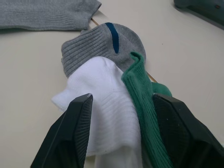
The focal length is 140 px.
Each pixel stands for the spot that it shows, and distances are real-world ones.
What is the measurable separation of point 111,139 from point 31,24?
0.564 feet

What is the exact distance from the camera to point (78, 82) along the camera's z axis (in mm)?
126

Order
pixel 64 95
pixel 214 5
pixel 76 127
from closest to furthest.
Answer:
pixel 76 127
pixel 64 95
pixel 214 5

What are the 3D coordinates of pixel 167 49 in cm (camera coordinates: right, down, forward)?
(8.5, -5.1, 20.7)

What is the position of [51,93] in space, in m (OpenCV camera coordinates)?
(-0.059, 0.010, 0.133)

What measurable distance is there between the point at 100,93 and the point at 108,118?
23 mm

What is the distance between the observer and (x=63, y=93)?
0.123 metres

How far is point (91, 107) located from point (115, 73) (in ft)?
0.139

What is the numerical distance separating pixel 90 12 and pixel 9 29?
0.111 metres

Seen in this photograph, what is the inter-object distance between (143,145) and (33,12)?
0.210m

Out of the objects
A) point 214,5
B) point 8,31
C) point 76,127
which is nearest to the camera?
point 76,127

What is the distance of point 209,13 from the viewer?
274 millimetres

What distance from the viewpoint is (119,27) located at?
16.5cm

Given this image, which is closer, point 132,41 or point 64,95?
point 64,95

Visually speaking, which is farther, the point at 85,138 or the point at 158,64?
the point at 158,64

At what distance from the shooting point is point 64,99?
0.389ft

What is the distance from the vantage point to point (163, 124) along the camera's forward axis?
8.1 cm

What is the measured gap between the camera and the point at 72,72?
0.444 ft

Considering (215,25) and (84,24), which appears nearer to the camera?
(84,24)

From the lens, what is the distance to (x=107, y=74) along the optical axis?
124 mm

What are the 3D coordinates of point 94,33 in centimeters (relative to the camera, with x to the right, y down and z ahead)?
(-1.9, -5.5, 15.1)

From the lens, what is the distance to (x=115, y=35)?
15.6cm

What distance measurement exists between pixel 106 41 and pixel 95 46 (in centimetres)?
1.5
